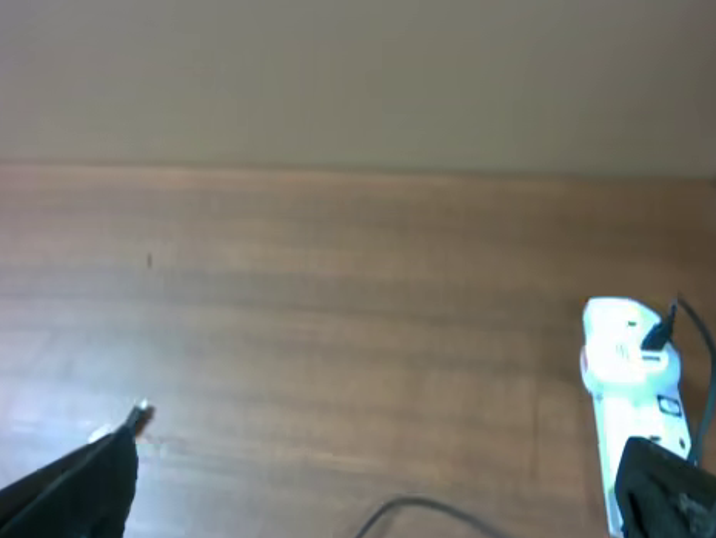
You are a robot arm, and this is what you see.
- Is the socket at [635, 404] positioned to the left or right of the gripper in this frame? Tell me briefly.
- I'm going with right.
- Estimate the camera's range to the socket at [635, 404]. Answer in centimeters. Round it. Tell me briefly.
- Somewhere near 40 centimeters.
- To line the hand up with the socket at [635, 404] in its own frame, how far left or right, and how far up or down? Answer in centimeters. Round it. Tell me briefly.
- It's 21 centimeters right and 19 centimeters down.
